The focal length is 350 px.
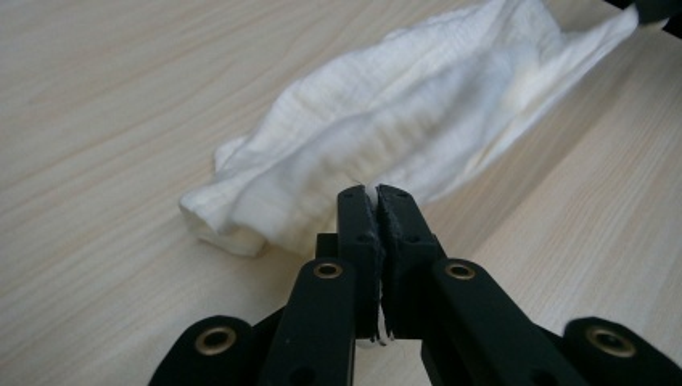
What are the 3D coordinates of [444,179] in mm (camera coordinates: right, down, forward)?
(49, -7, 166)

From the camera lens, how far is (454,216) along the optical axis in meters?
0.187

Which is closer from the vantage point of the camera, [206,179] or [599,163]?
[206,179]

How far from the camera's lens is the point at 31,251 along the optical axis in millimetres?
159

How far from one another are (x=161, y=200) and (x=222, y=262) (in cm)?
4.8

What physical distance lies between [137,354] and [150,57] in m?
0.182

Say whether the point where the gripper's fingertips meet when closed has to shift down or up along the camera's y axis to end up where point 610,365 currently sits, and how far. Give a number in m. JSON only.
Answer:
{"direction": "down", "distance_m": 0.018}

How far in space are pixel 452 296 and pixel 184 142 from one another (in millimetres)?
177

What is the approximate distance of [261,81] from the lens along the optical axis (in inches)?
8.87

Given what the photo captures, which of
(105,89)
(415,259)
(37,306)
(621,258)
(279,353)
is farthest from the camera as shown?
(105,89)

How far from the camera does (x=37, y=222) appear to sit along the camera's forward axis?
6.54 inches

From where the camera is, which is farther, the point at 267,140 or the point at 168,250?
the point at 267,140

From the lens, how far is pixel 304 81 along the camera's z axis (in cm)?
20.5

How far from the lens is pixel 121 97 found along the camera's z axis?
20.9cm

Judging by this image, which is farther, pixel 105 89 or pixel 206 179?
pixel 105 89

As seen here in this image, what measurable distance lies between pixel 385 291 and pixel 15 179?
20.1cm

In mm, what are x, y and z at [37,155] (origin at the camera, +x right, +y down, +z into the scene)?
(-162, -20, 184)

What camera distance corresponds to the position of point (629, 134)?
229 mm

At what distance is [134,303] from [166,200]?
0.169 ft

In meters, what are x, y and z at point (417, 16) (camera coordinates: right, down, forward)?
(0.060, -0.140, 0.275)

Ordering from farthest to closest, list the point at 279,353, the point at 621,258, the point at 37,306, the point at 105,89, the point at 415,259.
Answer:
1. the point at 105,89
2. the point at 621,258
3. the point at 37,306
4. the point at 415,259
5. the point at 279,353

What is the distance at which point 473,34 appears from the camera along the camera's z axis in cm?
22.5

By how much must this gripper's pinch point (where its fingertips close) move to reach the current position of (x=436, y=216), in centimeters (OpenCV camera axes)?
(4.1, 0.5, 7.3)

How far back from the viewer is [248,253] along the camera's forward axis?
0.538ft

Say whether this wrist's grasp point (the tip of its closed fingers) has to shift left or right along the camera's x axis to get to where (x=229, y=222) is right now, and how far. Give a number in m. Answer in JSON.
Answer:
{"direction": "left", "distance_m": 0.058}

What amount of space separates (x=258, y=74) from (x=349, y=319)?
204 mm

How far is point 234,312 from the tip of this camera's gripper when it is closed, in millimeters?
83
